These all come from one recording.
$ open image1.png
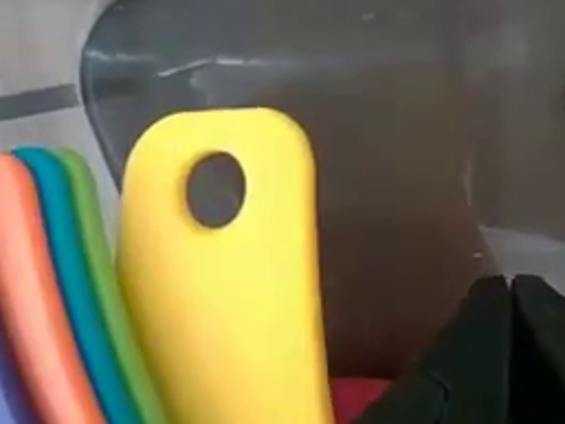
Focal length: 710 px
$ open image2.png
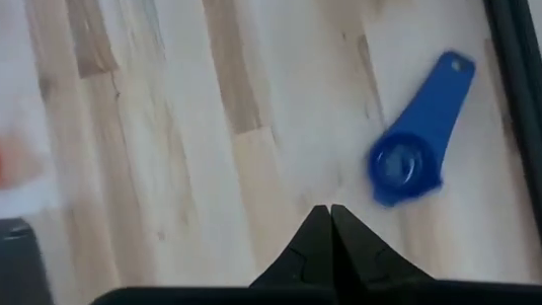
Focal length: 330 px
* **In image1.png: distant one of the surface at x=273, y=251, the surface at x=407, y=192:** The surface at x=407, y=192.
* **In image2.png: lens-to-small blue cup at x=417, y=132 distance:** 9.6 in.
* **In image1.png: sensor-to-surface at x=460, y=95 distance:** 5.4 in.
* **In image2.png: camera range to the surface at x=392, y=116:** 10.4 in.
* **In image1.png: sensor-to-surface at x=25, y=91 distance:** 6.9 in.
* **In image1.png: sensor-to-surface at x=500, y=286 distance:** 3.8 in.
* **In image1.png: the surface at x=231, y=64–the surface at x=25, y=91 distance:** 2.0 in.
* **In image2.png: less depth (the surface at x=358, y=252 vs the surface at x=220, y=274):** The surface at x=358, y=252.
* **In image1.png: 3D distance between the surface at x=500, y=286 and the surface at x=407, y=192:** 2.0 in.
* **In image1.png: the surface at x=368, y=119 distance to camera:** 5.7 in.
